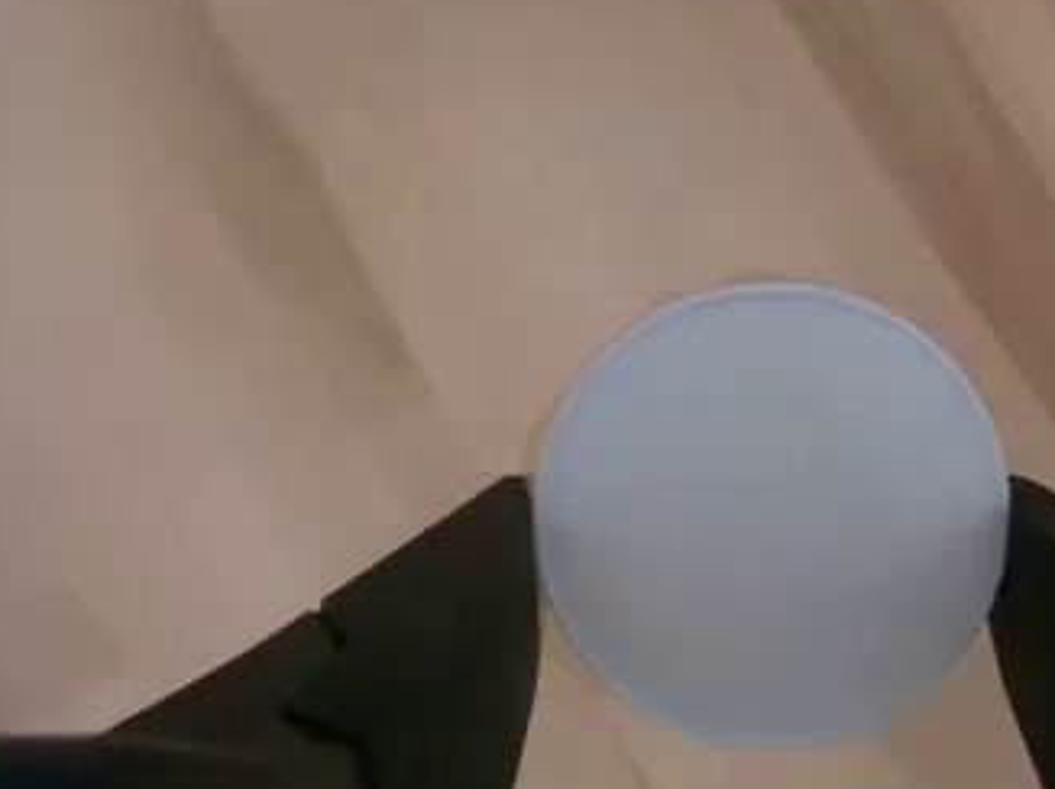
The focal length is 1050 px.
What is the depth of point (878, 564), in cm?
10.1
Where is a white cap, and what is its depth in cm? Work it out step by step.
Location: (771, 464)
Endpoints: (770, 286), (770, 745)
Size in the image = 745 - 286 = 459 px
Real size: about 4.5 cm
Depth = focal length * real size / size in the image = 1050 * 4.5 / 459 = 10.3 cm
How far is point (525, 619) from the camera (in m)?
0.093
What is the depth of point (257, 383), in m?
0.239
